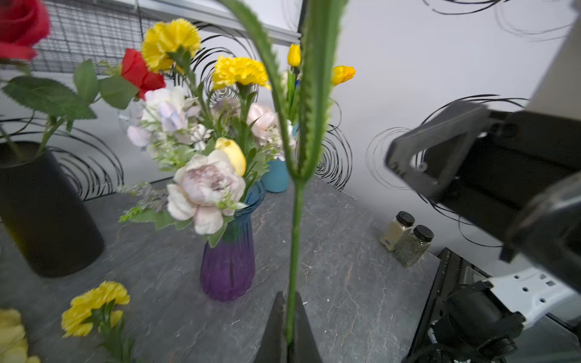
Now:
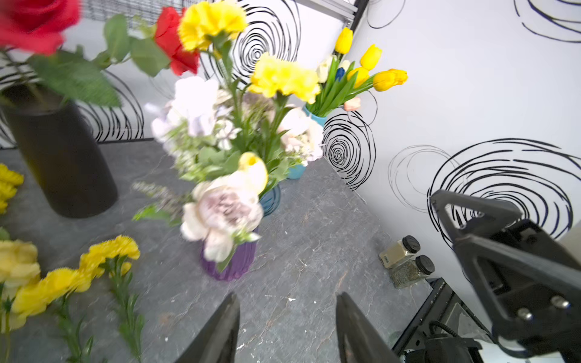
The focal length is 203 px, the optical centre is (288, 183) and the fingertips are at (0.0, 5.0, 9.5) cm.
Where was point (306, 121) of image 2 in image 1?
[273, 115]
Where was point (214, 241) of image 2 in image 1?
[203, 220]
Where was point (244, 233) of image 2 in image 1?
[230, 200]
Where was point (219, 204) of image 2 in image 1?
[200, 176]
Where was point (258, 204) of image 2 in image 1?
[239, 177]
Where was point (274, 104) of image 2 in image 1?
[238, 101]
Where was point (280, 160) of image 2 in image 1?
[256, 151]
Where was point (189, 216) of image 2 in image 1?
[173, 193]
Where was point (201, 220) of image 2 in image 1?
[185, 195]
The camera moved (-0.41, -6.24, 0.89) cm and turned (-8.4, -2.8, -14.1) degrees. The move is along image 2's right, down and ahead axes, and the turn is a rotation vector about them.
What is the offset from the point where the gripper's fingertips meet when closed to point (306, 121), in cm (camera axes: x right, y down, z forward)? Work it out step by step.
Match in image 1: (273, 115)
Lens distortion: small
Corrected for the turn = (273, 115) rotated by (8.4, 2.8, 14.1) degrees = (304, 80)
Parallax in y = 80 - 121 = -41 px
Pixels from centre = 80 - 183 = -103 px
Depth = (focal length × move down - pixels from centre × move ahead) / parallax = (203 × (-6.24) - (-103) × 0.89) / (-41) = (-1266.72 - (-91.67)) / (-41) = -1175.05 / (-41) = 28.7 cm
Right of the camera ≈ 2.6 cm
Down from the camera ≈ -8.2 cm
Offset = (right, down, depth) - fingertips = (2.6, -8.2, 28.7) - (0.0, 5.0, 9.5) = (2.6, -13.2, 19.2) cm
Between the fingers? no
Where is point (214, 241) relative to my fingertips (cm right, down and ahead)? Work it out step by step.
Match in image 1: (203, 220)
Lens distortion: small
Corrected for the turn = (203, 220) rotated by (8.4, 2.8, 14.1) degrees = (212, 170)
Parallax in y = 170 - 241 = -71 px
Pixels from centre = 170 - 183 = -13 px
Depth = (focal length × move down - pixels from centre × move ahead) / parallax = (203 × (-6.24) - (-13) × 0.89) / (-71) = (-1266.72 - (-11.57)) / (-71) = -1255.15 / (-71) = 17.7 cm
Right of the camera ≈ -6.5 cm
Down from the camera ≈ 4.7 cm
Offset = (right, down, depth) - fingertips = (-6.5, 4.7, 17.7) - (0.0, 5.0, 9.5) = (-6.5, -0.3, 8.2) cm
Between the fingers? no
